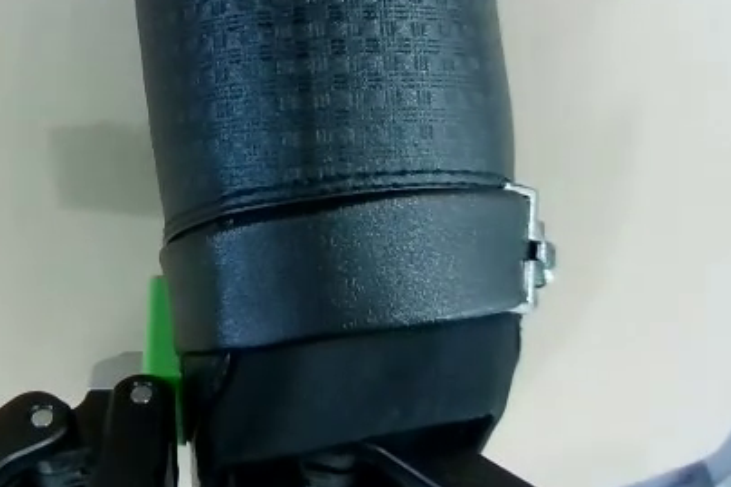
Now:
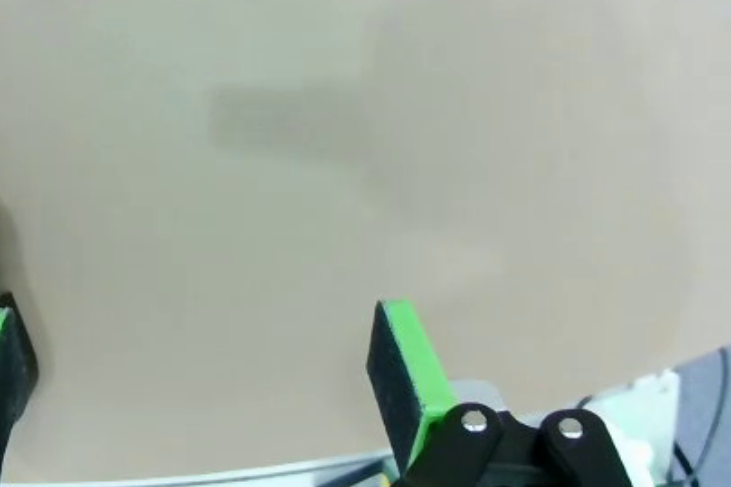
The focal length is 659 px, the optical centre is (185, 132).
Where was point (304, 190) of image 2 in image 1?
hidden
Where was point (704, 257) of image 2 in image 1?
[640, 427]
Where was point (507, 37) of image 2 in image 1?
[564, 215]
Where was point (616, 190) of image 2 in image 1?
[593, 373]
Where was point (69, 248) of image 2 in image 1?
out of view
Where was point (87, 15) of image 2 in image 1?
out of view
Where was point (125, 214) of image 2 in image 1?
out of view
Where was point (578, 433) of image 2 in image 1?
on the gripper
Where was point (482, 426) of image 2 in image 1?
on the gripper
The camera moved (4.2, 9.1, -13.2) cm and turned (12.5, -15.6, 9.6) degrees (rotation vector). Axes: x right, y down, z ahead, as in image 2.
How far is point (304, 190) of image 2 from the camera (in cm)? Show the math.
Match in image 1: hidden, so can't triangulate
Depth ≈ 33.1 cm
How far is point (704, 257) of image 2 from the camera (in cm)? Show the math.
Match in image 1: (640, 427)
Lens distortion: too large to triangulate
Depth ≈ 29.4 cm
